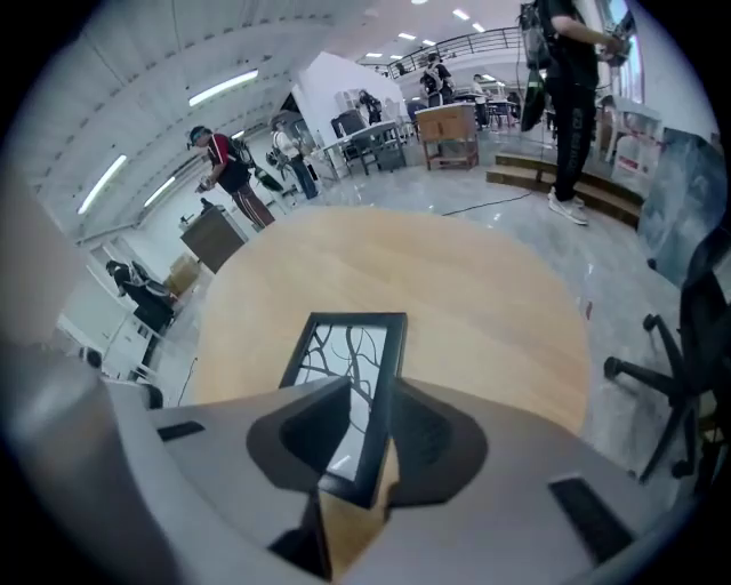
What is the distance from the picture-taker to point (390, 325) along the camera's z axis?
0.151 metres

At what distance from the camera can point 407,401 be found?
0.268ft

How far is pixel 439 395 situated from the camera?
7.5 cm

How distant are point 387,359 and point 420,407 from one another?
62 mm

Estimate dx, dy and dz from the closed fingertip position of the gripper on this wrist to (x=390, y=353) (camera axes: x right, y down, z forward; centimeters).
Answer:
(2.5, -0.4, 2.8)

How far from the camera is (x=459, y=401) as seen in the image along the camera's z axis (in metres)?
0.067

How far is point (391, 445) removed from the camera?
0.305ft

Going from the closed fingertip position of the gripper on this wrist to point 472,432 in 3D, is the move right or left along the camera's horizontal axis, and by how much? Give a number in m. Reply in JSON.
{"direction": "right", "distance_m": 0.044}

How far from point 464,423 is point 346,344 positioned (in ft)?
0.384

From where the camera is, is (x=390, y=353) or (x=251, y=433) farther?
(x=390, y=353)

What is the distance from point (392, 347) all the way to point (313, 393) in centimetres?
7.6

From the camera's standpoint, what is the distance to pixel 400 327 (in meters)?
0.146

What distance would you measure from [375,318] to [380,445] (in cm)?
10.3

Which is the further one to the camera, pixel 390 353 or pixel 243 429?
pixel 390 353

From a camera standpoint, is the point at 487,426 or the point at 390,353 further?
the point at 390,353

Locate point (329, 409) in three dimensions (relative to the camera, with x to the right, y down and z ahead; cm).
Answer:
(-2.1, 6.2, 8.1)

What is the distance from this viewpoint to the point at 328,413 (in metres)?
0.079

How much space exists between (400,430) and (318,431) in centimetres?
4.9

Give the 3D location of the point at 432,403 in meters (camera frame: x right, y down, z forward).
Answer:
(0.029, 0.051, 0.069)

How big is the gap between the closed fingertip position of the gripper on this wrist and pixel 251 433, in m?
0.073

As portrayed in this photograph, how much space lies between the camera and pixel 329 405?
81 mm

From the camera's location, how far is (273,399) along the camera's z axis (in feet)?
0.216

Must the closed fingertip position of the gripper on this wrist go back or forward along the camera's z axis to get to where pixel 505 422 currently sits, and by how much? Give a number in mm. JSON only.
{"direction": "back", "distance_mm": 61}

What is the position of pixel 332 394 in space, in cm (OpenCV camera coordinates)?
(-1.9, 5.6, 8.5)

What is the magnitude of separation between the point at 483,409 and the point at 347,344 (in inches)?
4.64
